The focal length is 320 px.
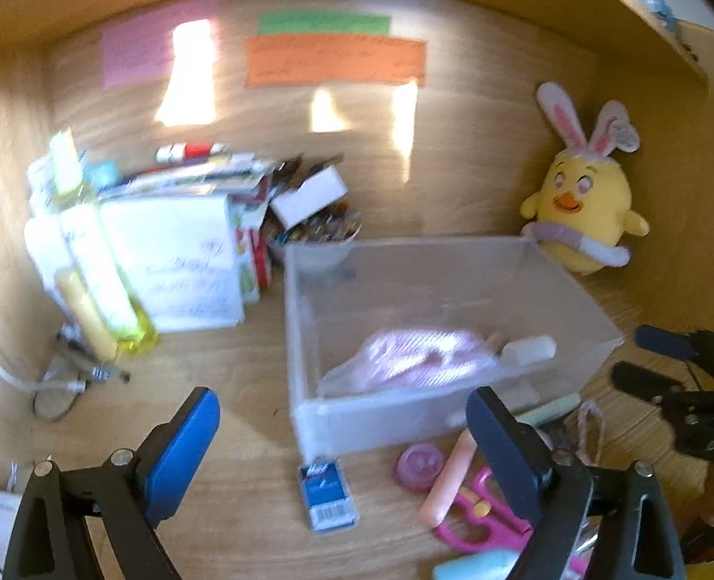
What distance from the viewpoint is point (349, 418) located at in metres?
0.16

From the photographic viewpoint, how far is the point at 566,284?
0.26 metres

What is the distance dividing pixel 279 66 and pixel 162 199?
207mm

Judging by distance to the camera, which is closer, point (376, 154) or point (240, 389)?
point (240, 389)

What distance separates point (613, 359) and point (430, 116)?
14.28 inches

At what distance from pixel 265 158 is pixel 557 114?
410mm

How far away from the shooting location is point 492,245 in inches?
12.04

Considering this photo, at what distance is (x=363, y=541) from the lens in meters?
0.15

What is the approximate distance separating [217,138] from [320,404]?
319 millimetres

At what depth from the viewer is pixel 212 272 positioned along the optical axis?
255 mm

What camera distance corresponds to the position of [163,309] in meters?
0.28

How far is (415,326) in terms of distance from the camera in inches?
11.99

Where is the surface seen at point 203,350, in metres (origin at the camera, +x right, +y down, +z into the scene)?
(-0.143, 0.055, 0.270)

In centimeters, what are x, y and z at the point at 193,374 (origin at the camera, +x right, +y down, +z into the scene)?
(-14.2, 7.3, 24.8)

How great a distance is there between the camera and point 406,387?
6.01 inches

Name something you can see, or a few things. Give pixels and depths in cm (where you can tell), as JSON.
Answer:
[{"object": "white roll", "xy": [529, 350], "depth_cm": 24.4}, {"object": "bagged pink rope", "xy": [422, 359]}, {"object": "blue box", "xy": [328, 495], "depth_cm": 17.1}]

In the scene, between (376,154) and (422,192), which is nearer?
(376,154)
